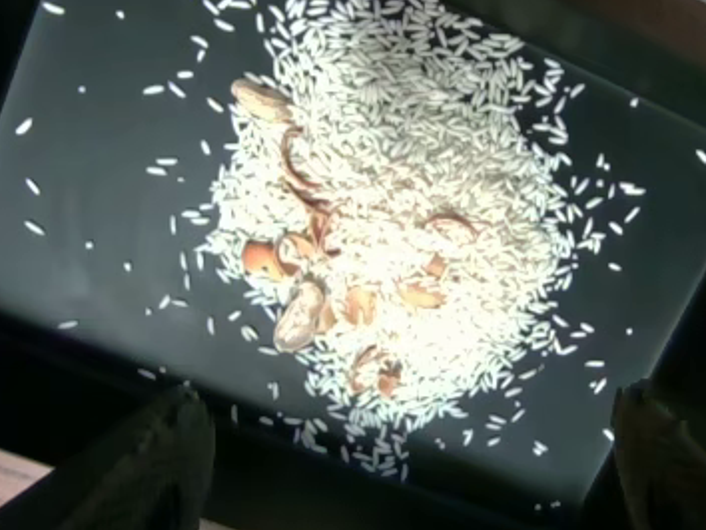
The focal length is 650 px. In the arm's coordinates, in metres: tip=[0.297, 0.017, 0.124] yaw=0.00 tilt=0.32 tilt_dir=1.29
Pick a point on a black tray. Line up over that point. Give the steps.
Black tray: pixel (26, 395)
Spot straight below the gripper: (369, 233)
Offset right in the image: about -0.113 m
Offset up in the image: about -0.052 m
Image right, in the arm's axes = (cos(yaw), sin(yaw)) = (cos(0.00), sin(0.00)) = (1.000, 0.000)
Image up, in the arm's axes = (-sin(yaw), cos(yaw)) = (0.000, 1.000)
Move = offset right * image right + offset up * image up = -0.113 * (1.000, 0.000) + (-0.052) * (0.000, 1.000) = (-0.113, -0.052) m
New position = tip + move = (0.297, 0.017) + (-0.113, -0.052) = (0.184, -0.035) m
Distance to move = sqrt((-0.113)^2 + (-0.052)^2) = 0.124 m
Already lined up (within 0.02 m)? 0.124 >= 0.02, so no
